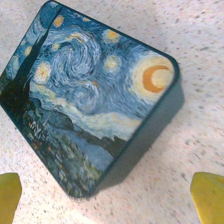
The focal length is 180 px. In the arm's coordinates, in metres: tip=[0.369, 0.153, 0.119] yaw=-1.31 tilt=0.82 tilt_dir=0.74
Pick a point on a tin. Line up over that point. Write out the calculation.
Tin: at (88, 93)
Where the gripper would land: (152, 170)
Offset right in the image ~ -0.031 m
Offset up in the image ~ 0.064 m
Image right, in the arm's axes = (cos(yaw), sin(yaw)) = (cos(-1.31), sin(-1.31)) = (0.258, -0.966)
Image up, in the arm's axes = (-sin(yaw), cos(yaw)) = (0.966, 0.258)
Move = offset right * image right + offset up * image up = -0.031 * (0.258, -0.966) + 0.064 * (0.966, 0.258) = (0.054, 0.046) m
Target = tip + move = (0.369, 0.153) + (0.054, 0.046) = (0.423, 0.199) m
Length of the move = sqrt(0.054**2 + 0.046**2) = 0.071 m
Lined up already (within 0.02 m)? 0.071 >= 0.02, so no
